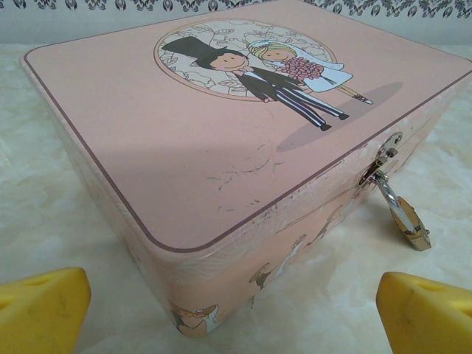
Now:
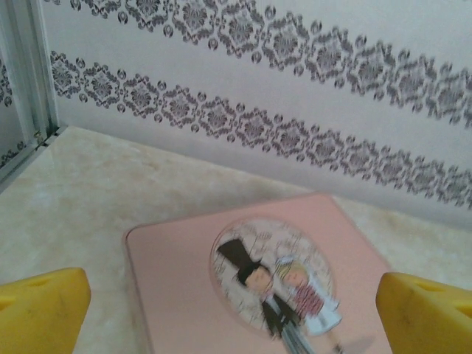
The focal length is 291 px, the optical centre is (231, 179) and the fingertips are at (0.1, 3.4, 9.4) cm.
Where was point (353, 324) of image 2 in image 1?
[370, 77]
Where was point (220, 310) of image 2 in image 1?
[181, 89]
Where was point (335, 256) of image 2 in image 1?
[323, 35]
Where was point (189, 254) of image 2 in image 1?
[124, 56]
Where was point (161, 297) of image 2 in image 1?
[90, 92]
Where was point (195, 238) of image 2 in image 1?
[128, 44]
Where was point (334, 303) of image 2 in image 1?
[337, 66]
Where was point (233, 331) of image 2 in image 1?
[208, 101]
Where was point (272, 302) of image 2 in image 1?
[254, 74]
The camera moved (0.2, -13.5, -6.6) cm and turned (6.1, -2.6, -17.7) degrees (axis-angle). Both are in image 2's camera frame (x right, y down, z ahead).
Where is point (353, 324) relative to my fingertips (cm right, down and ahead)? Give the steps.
In image 1: (370, 77)
Lens distortion: small
Corrected for the turn = (370, 77) rotated by (-6.1, 2.6, 17.7) degrees = (403, 157)
Shift in y = 157 - 324 = -167 px
Pixels from centre = 157 - 179 = -22 px
Depth = (focal length · move down - pixels from centre · move ahead) / shift = (291 · (-13.5) - (-22) · (-6.6)) / (-167) = (-3928.5 - 145.2) / (-167) = -4073.7 / (-167) = 24.4 cm
Right of the camera ≈ 10.4 cm
Down from the camera ≈ 12.3 cm
Offset = (right, down, depth) - fingertips = (10.4, 12.3, 24.4) - (0.1, 3.4, 9.4) = (10.3, 8.9, 15.0) cm
Is that point where the fingertips would close? no
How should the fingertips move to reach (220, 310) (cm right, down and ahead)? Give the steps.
In image 1: (181, 89)
Lens distortion: small
Corrected for the turn = (181, 89) rotated by (-6.1, 2.6, 17.7) degrees = (220, 113)
Shift in y = 113 - 310 = -197 px
Pixels from centre = 113 - 179 = -66 px
Depth = (focal length · move down - pixels from centre · move ahead) / shift = (291 · (-13.5) - (-66) · (-6.6)) / (-197) = (-3928.5 - 435.6) / (-197) = -4364.1 / (-197) = 22.2 cm
Right of the camera = (x - centre x) · depth / focal length = (220 - 231) · 22.2 / 291 = -0.8 cm
Down from the camera = (y - centre y) · depth / focal length = (310 - 179) · 22.2 / 291 = 10.0 cm
Offset = (right, down, depth) - fingertips = (-0.8, 10.0, 22.2) - (0.1, 3.4, 9.4) = (-0.9, 6.6, 12.8) cm
Is that point where the fingertips would close? no
